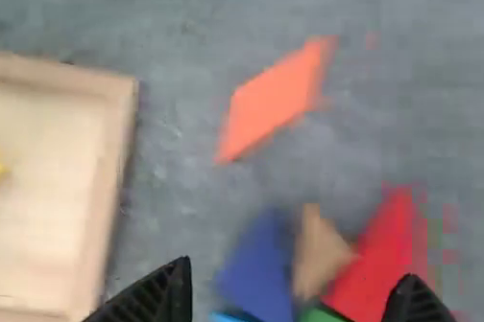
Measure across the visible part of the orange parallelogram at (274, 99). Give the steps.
Physical span ≈ 2.6 cm
Endpoints: (258, 75), (290, 121)
Apparent span = √((290 - 258)² + (121 - 75)²) = 56 px
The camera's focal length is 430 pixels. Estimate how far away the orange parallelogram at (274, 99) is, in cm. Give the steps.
Distance from the camera = focal length × physical span / apparent span = 430 × 2.6 / 56 = 20.0 cm
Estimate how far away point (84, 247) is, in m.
0.192
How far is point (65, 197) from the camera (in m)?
0.190
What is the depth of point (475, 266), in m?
0.215
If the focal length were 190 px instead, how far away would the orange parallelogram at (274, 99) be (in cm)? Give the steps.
Distance from the camera = focal length × physical span / apparent span = 190 × 2.6 / 56 = 8.8 cm
